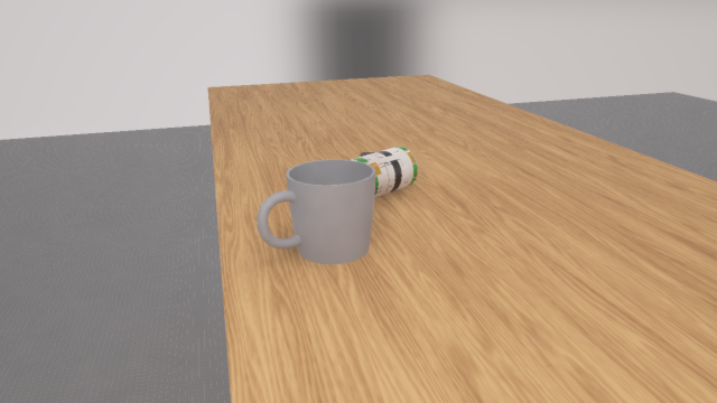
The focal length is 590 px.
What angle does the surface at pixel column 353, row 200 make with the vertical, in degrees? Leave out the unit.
3

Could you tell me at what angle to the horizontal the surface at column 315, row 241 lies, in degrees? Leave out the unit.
83

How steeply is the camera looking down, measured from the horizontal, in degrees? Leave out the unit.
20

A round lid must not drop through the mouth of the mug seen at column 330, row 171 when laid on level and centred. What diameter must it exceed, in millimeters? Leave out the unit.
80

